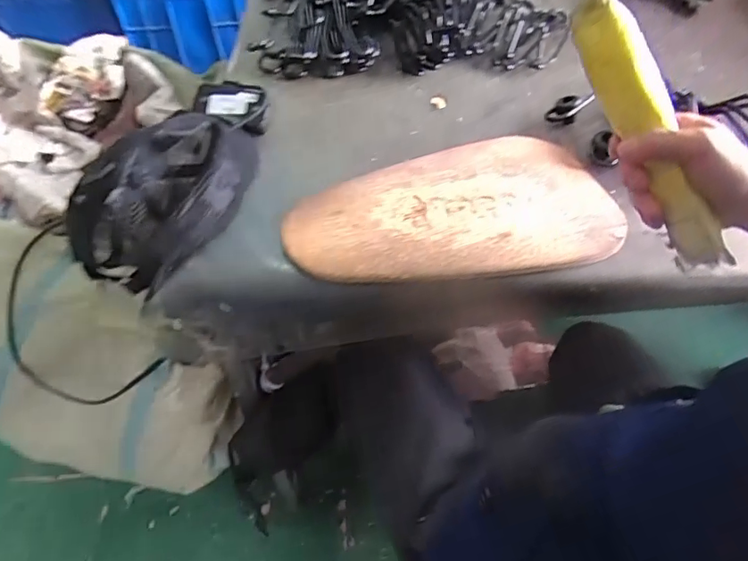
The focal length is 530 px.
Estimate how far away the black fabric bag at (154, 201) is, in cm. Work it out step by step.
Edge pixels: (76, 261), (265, 92)
True size ≈ 27.6 cm
Size in the image = √((265 − 76)² + (261 − 92)²) = 254 px
Depth = focal length × true size / size in the image = 530 × 27.6 / 254 = 57.6 cm
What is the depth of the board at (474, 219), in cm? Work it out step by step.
Edge pixels: (280, 241), (616, 202)
True size ≈ 36.3 cm
Size in the image = √((616 − 280)² + (241 − 202)²) = 338 px
Depth = focal length × true size / size in the image = 530 × 36.3 / 338 = 56.9 cm
